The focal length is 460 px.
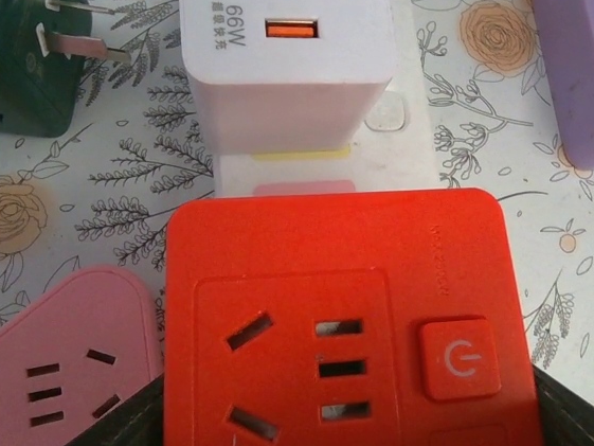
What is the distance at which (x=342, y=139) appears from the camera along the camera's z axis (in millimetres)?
144

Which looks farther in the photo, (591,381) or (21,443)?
(591,381)

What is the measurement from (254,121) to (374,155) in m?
0.050

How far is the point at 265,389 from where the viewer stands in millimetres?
69

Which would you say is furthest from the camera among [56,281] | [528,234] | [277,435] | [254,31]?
[528,234]

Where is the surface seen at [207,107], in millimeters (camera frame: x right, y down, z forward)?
(-22, -29, 117)

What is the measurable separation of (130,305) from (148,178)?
2.25 inches

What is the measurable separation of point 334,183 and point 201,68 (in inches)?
2.50

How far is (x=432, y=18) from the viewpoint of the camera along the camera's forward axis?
0.208m

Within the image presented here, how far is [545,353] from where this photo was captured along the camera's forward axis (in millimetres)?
179

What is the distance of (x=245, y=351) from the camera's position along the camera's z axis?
0.070 metres

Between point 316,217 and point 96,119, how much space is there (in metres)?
0.138

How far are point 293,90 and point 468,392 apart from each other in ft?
0.250

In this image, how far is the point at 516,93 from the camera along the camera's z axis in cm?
20.4

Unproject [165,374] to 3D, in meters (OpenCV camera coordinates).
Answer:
(-0.019, 0.023, 0.070)

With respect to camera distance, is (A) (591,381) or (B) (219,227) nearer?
(B) (219,227)

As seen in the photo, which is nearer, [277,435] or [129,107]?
[277,435]

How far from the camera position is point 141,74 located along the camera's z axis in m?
0.188

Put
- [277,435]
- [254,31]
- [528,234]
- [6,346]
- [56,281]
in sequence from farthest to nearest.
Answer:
[528,234] > [56,281] > [6,346] > [254,31] > [277,435]

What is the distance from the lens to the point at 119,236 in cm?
17.3

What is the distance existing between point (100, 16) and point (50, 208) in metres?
0.080

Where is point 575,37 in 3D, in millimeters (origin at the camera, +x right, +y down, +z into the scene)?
(122, -81, 188)

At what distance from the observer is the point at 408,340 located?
0.233 feet
